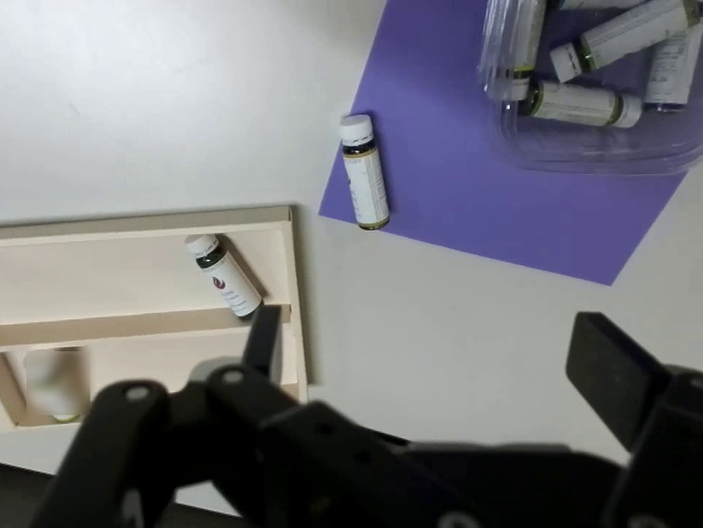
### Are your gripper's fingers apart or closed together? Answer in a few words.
Apart, wide open

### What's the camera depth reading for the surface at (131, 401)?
approx. 4.0 inches

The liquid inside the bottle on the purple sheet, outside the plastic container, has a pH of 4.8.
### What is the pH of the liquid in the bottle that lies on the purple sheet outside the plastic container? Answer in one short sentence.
The liquid in that bottle has a pH of 4.8.

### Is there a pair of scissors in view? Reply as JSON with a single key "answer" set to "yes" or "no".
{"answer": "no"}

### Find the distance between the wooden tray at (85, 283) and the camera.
approx. 16.0 inches

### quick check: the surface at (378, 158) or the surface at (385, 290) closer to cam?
the surface at (378, 158)

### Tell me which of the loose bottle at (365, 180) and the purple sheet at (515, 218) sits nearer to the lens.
the loose bottle

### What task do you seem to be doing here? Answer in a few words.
Sorting small bottles between containers

